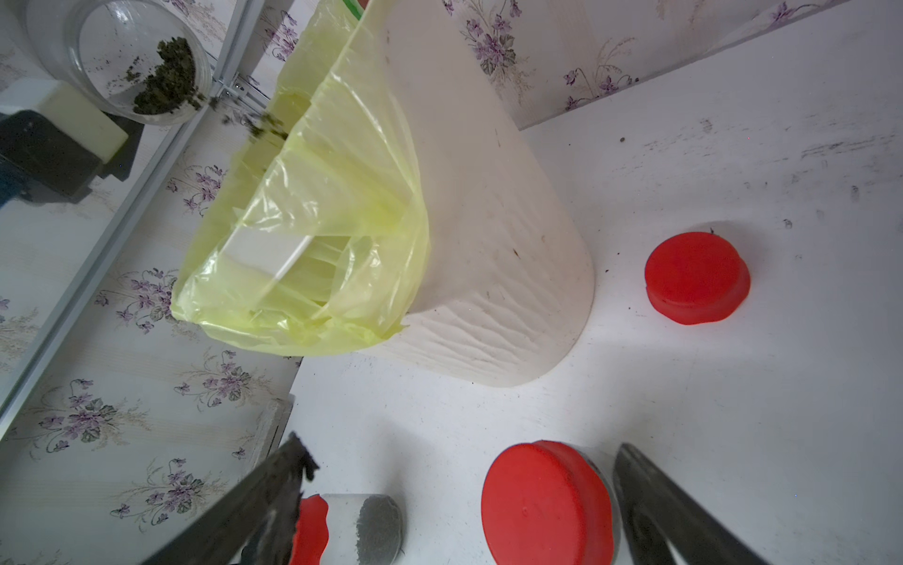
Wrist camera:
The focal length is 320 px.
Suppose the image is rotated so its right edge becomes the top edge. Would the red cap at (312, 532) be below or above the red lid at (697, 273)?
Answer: below
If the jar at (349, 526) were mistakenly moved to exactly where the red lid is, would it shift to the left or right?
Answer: right
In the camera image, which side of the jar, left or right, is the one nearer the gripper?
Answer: right
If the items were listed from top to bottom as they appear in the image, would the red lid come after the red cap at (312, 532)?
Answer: no
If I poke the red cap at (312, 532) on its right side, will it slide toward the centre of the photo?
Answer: no
